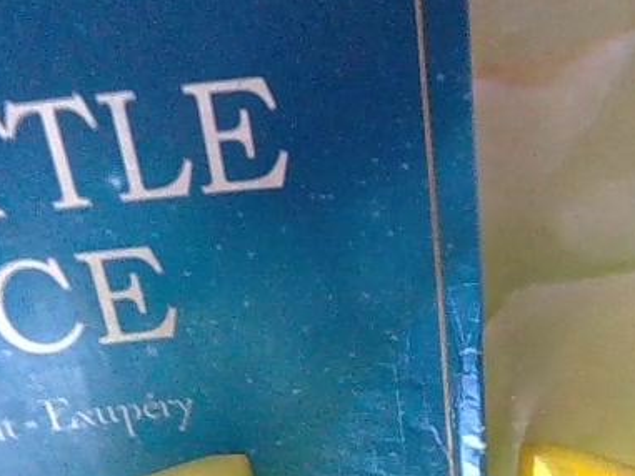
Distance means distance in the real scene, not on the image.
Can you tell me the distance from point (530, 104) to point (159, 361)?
56 mm

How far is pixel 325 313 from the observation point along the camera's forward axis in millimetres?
81

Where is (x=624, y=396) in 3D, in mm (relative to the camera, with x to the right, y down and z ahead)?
(41, 22, 85)

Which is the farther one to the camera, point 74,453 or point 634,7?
point 74,453

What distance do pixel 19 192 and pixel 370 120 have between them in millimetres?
40

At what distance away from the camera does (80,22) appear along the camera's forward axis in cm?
6.7

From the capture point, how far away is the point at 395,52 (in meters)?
0.068

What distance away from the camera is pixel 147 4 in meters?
0.067

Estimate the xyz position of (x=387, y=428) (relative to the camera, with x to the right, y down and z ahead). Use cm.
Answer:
(0.9, 2.5, 8.7)

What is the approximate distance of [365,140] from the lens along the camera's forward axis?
2.85 inches

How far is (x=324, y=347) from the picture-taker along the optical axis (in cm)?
8.2

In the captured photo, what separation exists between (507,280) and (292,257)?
1.17 inches

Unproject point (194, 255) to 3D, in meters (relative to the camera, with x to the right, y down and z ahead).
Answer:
(-0.014, 0.002, 0.078)

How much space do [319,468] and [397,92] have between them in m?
0.052

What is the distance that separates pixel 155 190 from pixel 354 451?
0.143 feet

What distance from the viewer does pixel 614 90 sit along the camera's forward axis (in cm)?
7.3

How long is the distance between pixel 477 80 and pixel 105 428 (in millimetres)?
66

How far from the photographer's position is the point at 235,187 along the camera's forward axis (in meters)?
0.074

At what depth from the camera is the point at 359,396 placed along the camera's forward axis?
0.085m
